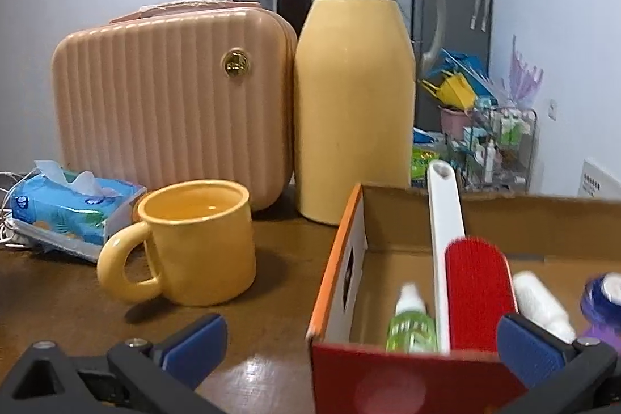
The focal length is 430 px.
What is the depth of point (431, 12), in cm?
273.2
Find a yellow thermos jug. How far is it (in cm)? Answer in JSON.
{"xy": [354, 53], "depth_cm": 41.3}
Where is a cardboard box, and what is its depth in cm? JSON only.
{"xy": [568, 240], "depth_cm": 39.6}
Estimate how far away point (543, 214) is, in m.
0.39
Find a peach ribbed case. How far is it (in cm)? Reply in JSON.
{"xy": [152, 109], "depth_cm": 42.2}
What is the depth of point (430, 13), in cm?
273.6
